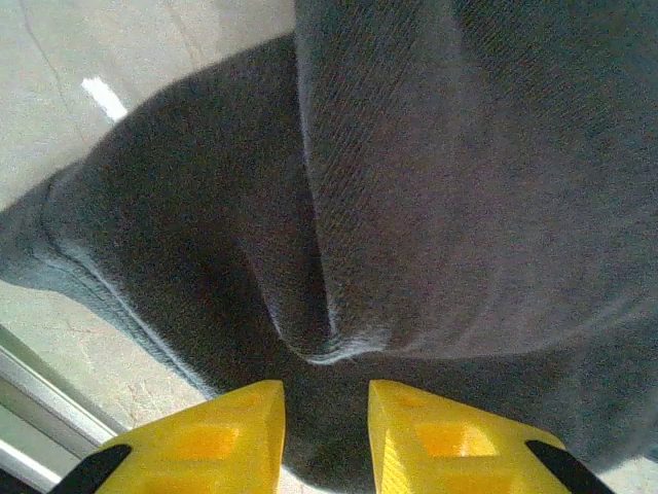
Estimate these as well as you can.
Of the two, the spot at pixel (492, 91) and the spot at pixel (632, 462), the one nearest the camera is the spot at pixel (492, 91).
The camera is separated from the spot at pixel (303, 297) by 9.3 cm.
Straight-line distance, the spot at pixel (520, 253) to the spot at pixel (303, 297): 5.6 cm.
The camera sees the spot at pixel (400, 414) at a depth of 7.2 cm.
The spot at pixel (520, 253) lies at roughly 10.1 cm from the camera.
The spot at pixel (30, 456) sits 13.9 cm from the camera.
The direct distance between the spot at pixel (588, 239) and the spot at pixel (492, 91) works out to 4.9 cm.
